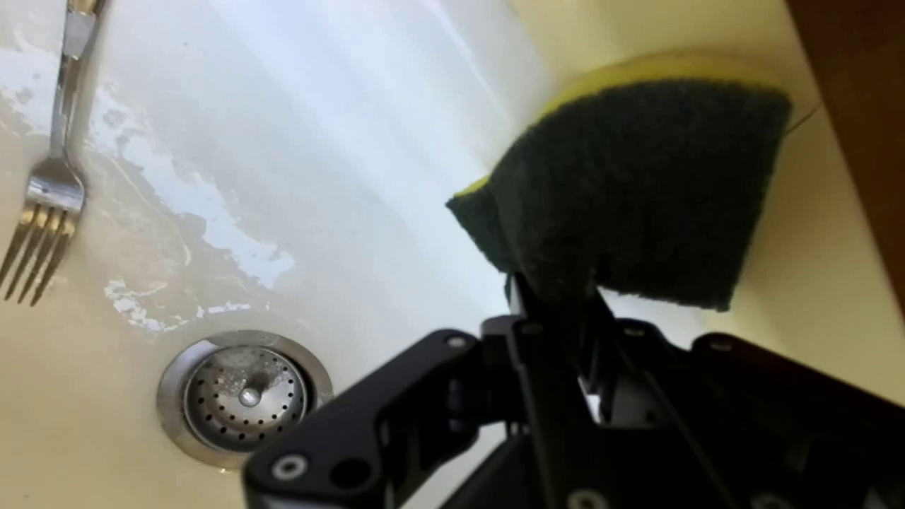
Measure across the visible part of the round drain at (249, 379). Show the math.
Actual size: about 11.0 cm
Endpoints: (172, 438), (298, 344)
Size in the image = sqrt((298 - 172)^2 + (438 - 344)^2) = 157 px
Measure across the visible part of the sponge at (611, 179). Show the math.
Actual size: about 6.7 cm
Endpoints: (576, 299), (649, 56)
Size in the image = sqrt((649 - 576)^2 + (299 - 56)^2) = 254 px
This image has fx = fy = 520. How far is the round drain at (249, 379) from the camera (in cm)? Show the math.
Depth = focal length * actual size / size in the image = 520 * 11.0 / 157 = 36.4 cm
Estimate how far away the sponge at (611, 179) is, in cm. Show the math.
Depth = focal length * actual size / size in the image = 520 * 6.7 / 254 = 13.7 cm
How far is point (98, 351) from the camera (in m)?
0.321
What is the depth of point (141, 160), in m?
0.285
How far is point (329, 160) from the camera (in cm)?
30.3
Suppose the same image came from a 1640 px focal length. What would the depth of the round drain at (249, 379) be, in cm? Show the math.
Depth = focal length * actual size / size in the image = 1640 * 11.0 / 157 = 114.9 cm
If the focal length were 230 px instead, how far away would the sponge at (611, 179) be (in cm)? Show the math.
Depth = focal length * actual size / size in the image = 230 * 6.7 / 254 = 6.1 cm
